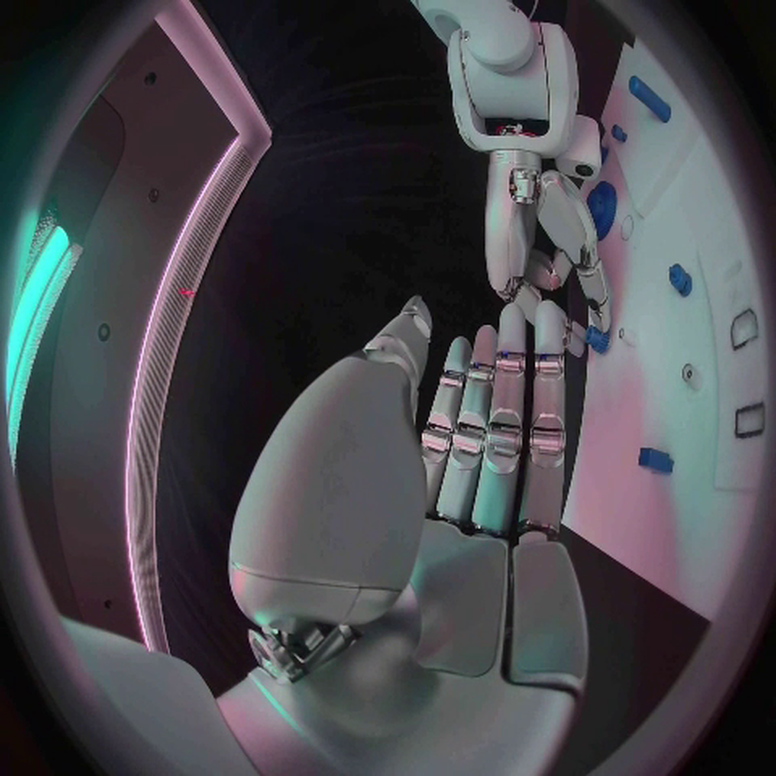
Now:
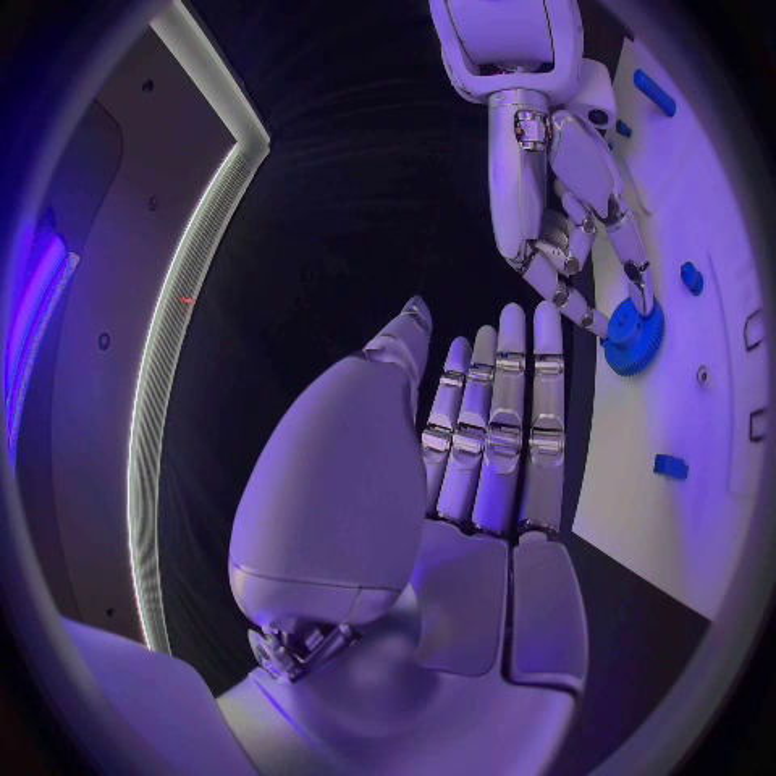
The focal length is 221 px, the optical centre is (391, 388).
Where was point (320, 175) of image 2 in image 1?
[322, 171]
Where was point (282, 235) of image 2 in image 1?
[282, 229]
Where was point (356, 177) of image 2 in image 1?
[357, 173]
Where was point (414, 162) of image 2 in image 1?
[415, 160]
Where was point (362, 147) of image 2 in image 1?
[364, 144]
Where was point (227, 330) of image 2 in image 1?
[226, 323]
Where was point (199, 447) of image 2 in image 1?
[198, 439]
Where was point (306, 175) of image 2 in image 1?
[307, 170]
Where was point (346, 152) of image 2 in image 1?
[348, 149]
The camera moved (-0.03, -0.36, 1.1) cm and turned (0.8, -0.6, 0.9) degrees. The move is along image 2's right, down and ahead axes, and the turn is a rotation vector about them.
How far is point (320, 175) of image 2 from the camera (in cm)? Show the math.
Same point in image 1: (322, 171)
Lens distortion: too large to triangulate
Estimated depth ≈ 80.3 cm
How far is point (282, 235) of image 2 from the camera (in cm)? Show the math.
Same point in image 1: (282, 229)
Lens distortion: too large to triangulate
Estimated depth ≈ 79.3 cm
